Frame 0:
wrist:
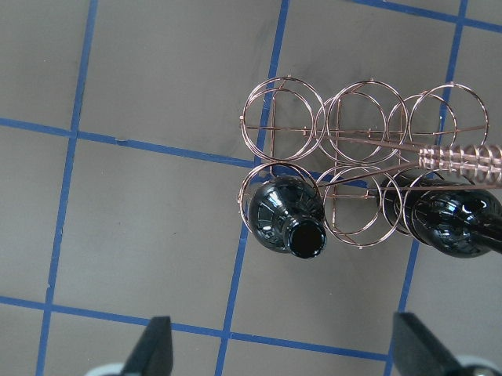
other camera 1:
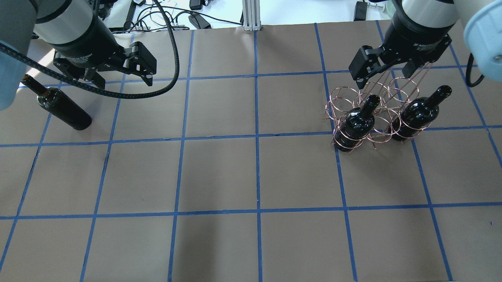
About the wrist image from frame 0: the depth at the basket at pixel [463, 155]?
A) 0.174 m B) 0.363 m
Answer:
A
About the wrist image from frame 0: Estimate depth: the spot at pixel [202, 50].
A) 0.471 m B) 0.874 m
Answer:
A
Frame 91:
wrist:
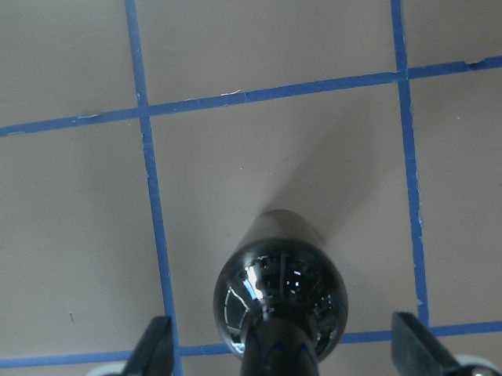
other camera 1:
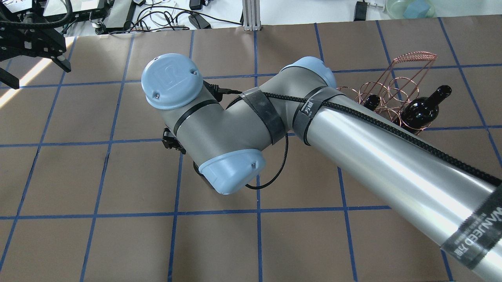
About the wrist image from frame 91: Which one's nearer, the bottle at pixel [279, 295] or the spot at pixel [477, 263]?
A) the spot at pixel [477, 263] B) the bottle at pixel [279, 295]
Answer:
B
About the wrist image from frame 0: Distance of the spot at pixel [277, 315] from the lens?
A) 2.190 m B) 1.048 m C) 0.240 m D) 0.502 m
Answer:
D
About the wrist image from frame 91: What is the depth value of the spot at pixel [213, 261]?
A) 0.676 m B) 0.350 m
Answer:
B
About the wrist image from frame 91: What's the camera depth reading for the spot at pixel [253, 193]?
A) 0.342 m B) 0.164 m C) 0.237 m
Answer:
A
